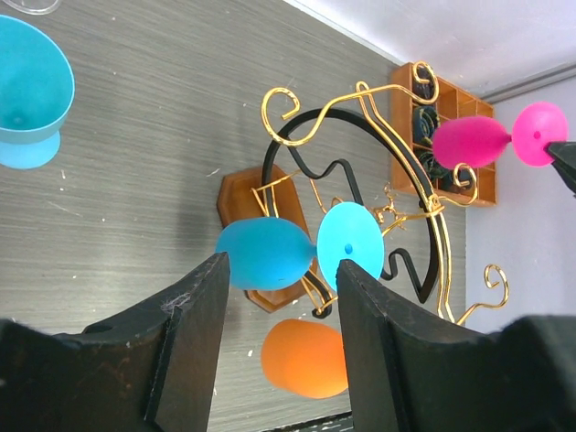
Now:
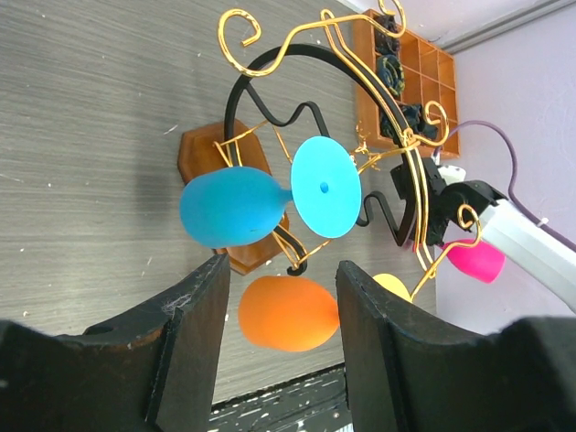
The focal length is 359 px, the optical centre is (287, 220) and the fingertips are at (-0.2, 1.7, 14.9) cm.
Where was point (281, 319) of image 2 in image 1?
[301, 364]
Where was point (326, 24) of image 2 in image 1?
[361, 95]
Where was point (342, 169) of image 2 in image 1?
[366, 233]
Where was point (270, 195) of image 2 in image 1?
[298, 248]
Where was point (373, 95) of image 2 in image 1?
[401, 162]
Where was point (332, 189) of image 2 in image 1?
[356, 250]
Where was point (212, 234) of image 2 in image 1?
[243, 278]
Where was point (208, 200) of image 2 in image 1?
[242, 248]
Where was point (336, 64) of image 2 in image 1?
[367, 130]
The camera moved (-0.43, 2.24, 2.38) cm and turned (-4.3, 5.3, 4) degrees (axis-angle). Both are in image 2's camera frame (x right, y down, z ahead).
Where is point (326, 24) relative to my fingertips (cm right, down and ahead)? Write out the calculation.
Same point in image 1: (361, 95)
Lens distortion: small
With the camera's turn undone = (361, 95) rotated by (4.3, -5.3, -4) degrees = (319, 62)
Parallax in y = 62 - 24 = 38 px
Pixels from centre = 62 - 220 = -158 px
Depth = (focal length · move down - pixels from centre · move ahead) / parallax = (359 · 2.24 - (-158) · 2.38) / 38 = (804.16 - (-376.04)) / 38 = 1180.2 / 38 = 31.1 cm
Right of the camera ≈ 3.5 cm
Down from the camera ≈ -17.2 cm
Offset = (right, down, depth) - fingertips = (3.5, -17.2, 31.1) - (-0.2, 1.7, 14.9) = (3.7, -18.9, 16.2) cm
Is that point where the fingertips would close? no
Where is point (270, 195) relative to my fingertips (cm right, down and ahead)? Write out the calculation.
Same point in image 1: (298, 248)
Lens distortion: small
With the camera's turn undone = (298, 248) rotated by (4.3, -5.3, -4) degrees = (266, 221)
Parallax in y = 221 - 195 = 26 px
Pixels from centre = 221 - 220 = 1 px
Depth = (focal length · move down - pixels from centre · move ahead) / parallax = (359 · 2.24 - 1 · 2.38) / 26 = (804.16 - 2.38) / 26 = 801.78 / 26 = 30.8 cm
Right of the camera = (x - centre x) · depth / focal length = (270 - 287) · 30.8 / 359 = -1.5 cm
Down from the camera = (y - centre y) · depth / focal length = (195 - 220) · 30.8 / 359 = -2.1 cm
Offset = (right, down, depth) - fingertips = (-1.5, -2.1, 30.8) - (-0.2, 1.7, 14.9) = (-1.3, -3.8, 15.9) cm
Is that point where the fingertips would close? no
